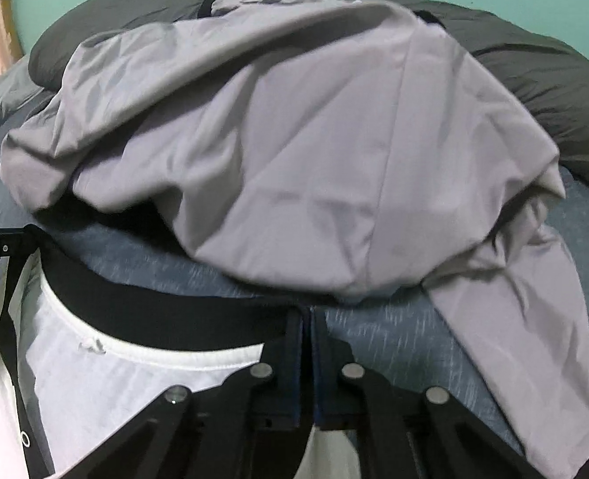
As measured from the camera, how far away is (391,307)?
0.165 meters

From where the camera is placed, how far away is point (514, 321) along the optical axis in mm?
146

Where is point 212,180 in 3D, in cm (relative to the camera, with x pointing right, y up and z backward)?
(-3.9, 2.8, -12.3)

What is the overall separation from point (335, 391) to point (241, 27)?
6.91 inches

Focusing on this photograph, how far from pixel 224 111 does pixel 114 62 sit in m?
0.141

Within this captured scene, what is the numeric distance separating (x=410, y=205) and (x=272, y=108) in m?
0.082

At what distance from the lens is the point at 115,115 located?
12.8 cm

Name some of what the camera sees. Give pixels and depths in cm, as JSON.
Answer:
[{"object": "grey garment", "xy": [307, 156], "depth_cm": 12.7}]

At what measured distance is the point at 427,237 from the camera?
0.386 ft

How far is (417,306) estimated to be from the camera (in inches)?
6.52

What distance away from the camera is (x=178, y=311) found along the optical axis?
137 millimetres

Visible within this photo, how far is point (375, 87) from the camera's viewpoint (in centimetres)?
11.0

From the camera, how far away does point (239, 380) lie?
0.072 metres

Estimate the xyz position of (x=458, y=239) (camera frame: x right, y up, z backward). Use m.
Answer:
(0.078, 0.001, -0.114)

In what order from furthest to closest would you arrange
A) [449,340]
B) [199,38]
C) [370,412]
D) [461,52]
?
[449,340], [199,38], [461,52], [370,412]

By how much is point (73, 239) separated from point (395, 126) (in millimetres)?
246

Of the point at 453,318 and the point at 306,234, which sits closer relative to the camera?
the point at 306,234

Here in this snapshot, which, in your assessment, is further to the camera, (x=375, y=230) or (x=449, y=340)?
(x=449, y=340)
